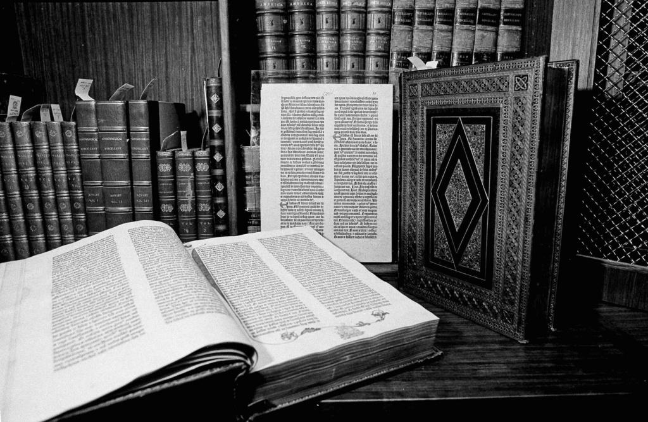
(1) will need to grip the ornate book cover near x=483, y=190, how wide is it
Give it in m.
Solution: Around 0.273 meters across.
(2) Before the grasp: does the book spine near x=218, y=155 fit within a 0.01 meters grip aperture?
Solution: no
(3) I want the one farther from the camera, the ornate book cover near x=483, y=190 or the book spine near x=218, y=155.
Solution: The book spine is deeper.
(4) Which item takes up more length in the real world, the book spine near x=218, y=155 or the ornate book cover near x=483, y=190?
Solution: The ornate book cover is physically larger.
(5) Actual length of the open book page near x=302, y=293, please. Give it in m.
Solution: I'd put the open book page near x=302, y=293 at 0.415 meters.
(6) Can you measure the ornate book cover near x=483, y=190 to the open book page near x=302, y=293 in m?
Solution: Somewhere around 0.349 meters.
